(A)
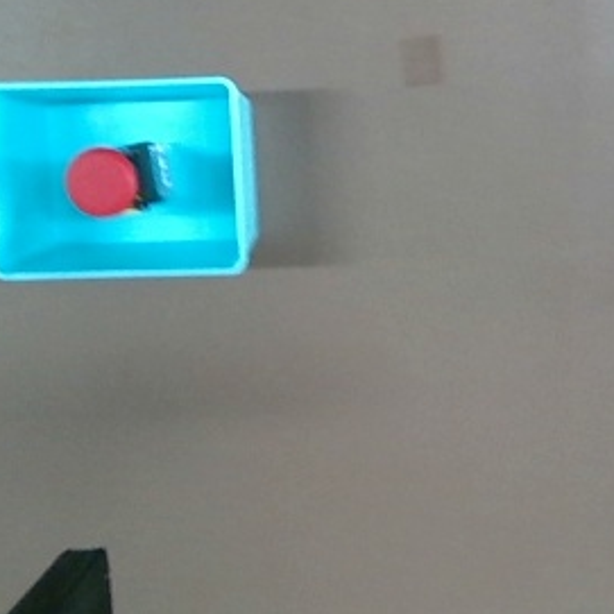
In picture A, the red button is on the left.
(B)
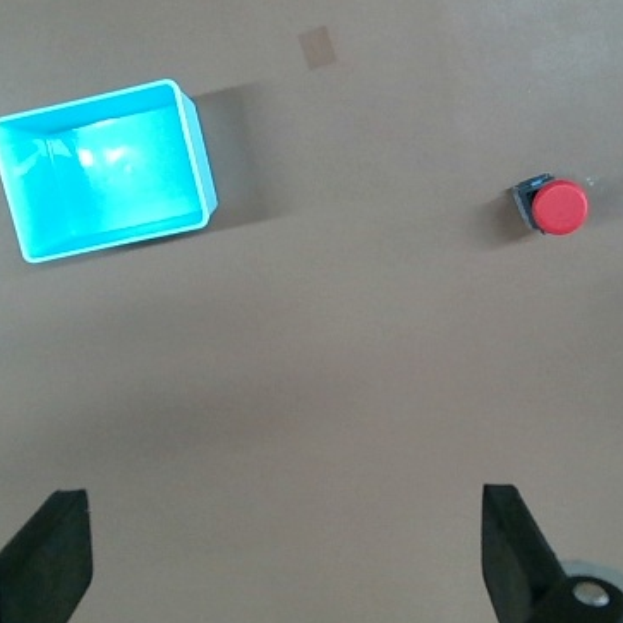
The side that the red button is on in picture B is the right.
